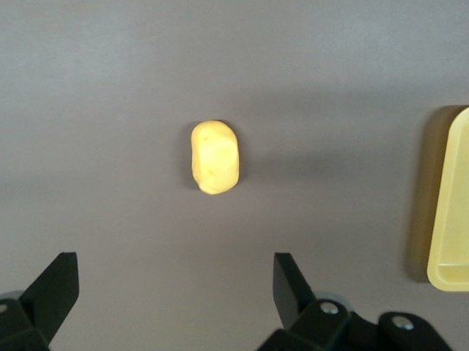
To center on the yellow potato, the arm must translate right.
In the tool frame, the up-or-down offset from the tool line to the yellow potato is 4.8 cm up.
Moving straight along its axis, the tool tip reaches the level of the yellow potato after 22.1 cm.
